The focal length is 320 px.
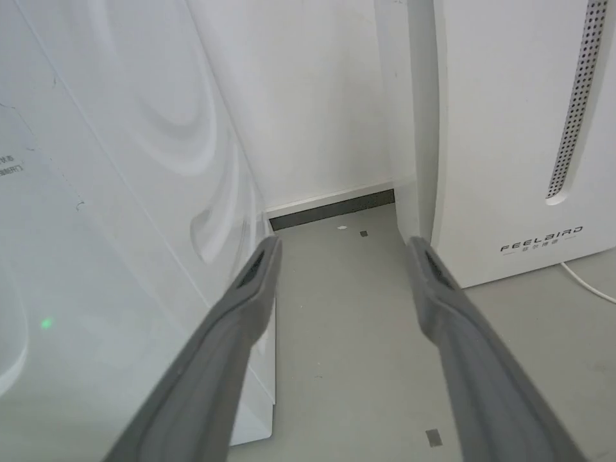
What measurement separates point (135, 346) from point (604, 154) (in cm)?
60.2

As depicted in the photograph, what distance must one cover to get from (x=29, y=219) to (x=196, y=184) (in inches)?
7.80

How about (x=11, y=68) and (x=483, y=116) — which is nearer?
(x=11, y=68)

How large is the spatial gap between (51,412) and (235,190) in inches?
14.82

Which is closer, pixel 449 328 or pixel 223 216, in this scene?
pixel 449 328

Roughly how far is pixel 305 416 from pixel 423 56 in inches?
20.34

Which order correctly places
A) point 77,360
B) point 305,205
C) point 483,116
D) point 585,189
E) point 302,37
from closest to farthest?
point 77,360
point 483,116
point 585,189
point 302,37
point 305,205

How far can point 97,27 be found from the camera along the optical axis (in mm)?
266

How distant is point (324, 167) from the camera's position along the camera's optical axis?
2.526 ft

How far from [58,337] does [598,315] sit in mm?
706

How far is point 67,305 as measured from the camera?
0.26 metres

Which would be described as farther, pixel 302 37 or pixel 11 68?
pixel 302 37

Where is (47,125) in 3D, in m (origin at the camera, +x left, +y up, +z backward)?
(0.152, 0.062, -0.193)

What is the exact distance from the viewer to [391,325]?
1.821 ft

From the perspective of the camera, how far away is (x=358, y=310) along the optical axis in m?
0.60

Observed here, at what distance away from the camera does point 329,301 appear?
63.3 cm

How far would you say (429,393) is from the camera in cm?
45.1

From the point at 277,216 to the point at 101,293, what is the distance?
60.2 cm

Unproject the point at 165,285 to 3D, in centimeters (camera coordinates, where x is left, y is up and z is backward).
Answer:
(11.9, -4.5, -27.6)

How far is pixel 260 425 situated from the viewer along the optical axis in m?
0.42

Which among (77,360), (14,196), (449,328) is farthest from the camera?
(77,360)

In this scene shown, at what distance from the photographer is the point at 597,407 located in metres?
0.37

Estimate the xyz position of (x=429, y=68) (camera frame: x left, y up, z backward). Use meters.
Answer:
(-0.143, 0.192, -0.355)
